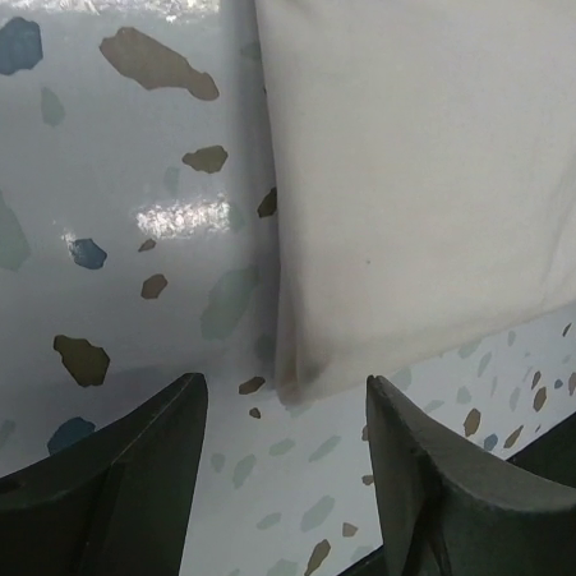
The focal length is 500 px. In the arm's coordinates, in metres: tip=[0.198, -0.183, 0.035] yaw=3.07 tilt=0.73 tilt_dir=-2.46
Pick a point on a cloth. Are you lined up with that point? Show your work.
Cloth: pixel (475, 142)
Where the gripper would land if it went straight down: (241, 347)
Offset right in the picture: about 0.092 m
Offset up in the picture: about 0.066 m
Picture right, in the arm's axes = (cos(yaw), sin(yaw)) = (cos(3.07), sin(3.07)) = (-0.997, 0.072)
Picture up, in the arm's axes = (-sin(yaw), cos(yaw)) = (-0.072, -0.997)
Move = offset right * picture right + offset up * picture up = 0.092 * (-0.997, 0.072) + 0.066 * (-0.072, -0.997) = (-0.096, -0.059) m
Target = tip + move = (0.198, -0.183) + (-0.096, -0.059) = (0.102, -0.242) m
Length of the move = sqrt((-0.096)^2 + (-0.059)^2) = 0.113 m
Lined up (within 0.02 m)? 0.113 >= 0.02, so no
